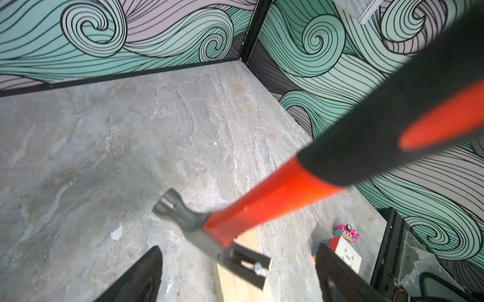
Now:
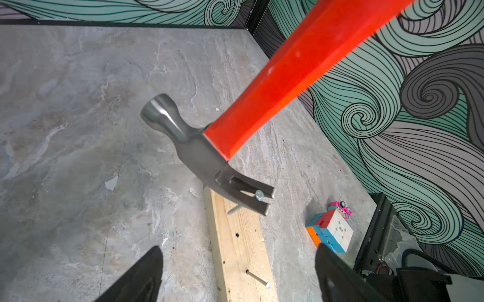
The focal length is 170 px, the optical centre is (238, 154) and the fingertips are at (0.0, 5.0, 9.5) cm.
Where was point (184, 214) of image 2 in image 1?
[187, 257]
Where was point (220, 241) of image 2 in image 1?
[223, 287]
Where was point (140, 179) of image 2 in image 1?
[144, 226]
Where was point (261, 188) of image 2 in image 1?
[259, 260]
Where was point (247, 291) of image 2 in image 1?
out of view
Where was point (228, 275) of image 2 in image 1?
out of view
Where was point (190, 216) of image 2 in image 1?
[193, 258]
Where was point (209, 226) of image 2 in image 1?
[212, 267]
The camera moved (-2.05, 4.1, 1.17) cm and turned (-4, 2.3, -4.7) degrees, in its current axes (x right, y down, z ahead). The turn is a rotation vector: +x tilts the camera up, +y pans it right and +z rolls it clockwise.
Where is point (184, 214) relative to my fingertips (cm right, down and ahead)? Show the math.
Match in image 1: (187, 257)
Lens distortion: small, but non-square pixels can throw off triangulation
Estimated depth ≈ 27.8 cm
Right of the camera ≈ -8.9 cm
Down from the camera ≈ 9.3 cm
From the fingertips = (right, down, depth) − fingertips = (-8.9, 9.3, 27.8) − (0.0, 5.0, 9.5) = (-8.9, 4.3, 18.3) cm
Between the fingers? no
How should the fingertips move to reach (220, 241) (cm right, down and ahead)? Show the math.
Match in image 1: (223, 287)
Lens distortion: small, but non-square pixels can throw off triangulation
Estimated depth ≈ 24.7 cm
Right of the camera ≈ -2.6 cm
Down from the camera ≈ 11.9 cm
From the fingertips = (right, down, depth) − fingertips = (-2.6, 11.9, 24.7) − (0.0, 5.0, 9.5) = (-2.6, 6.9, 15.2) cm
Between the fingers? no
